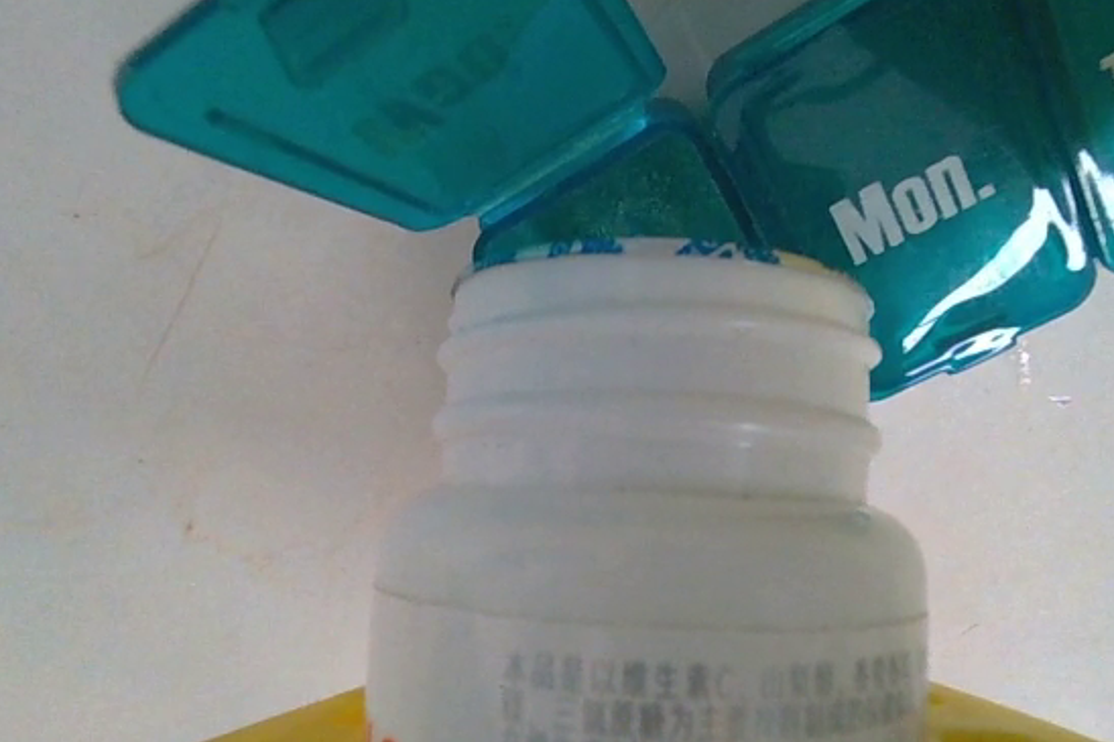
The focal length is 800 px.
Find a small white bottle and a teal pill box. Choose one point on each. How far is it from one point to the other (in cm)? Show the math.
Small white bottle: at (651, 592), depth: about 5.7 cm
Teal pill box: at (915, 206), depth: about 7.7 cm
Difference across the image: about 4.2 cm
Depth difference = 7.7 - 5.7 = 2.0 cm
Straight-line distance = sqrt(difference across the image^2 + depth difference^2) = sqrt(4.2^2 + 2.0^2) = 4.7 cm
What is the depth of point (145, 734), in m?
0.154
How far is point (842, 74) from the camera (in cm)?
7.3
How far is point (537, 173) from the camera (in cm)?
7.0
